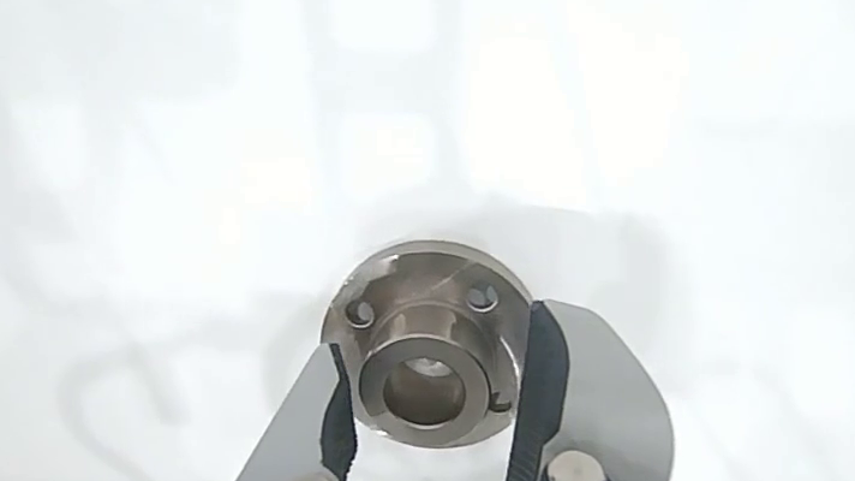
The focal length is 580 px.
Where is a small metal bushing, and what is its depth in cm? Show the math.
Position in the image: (430, 322)
Opposite edges: (409, 442), (437, 242)
Size in the image = √((437 − 409)² + (442 − 242)²) = 202 px
Physical size ≈ 4.5 cm
Distance from the camera = focal length × physical size / size in the image = 580 × 4.5 / 202 = 12.9 cm
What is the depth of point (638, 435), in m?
0.090
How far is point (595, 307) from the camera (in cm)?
13.8
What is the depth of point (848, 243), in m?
0.124
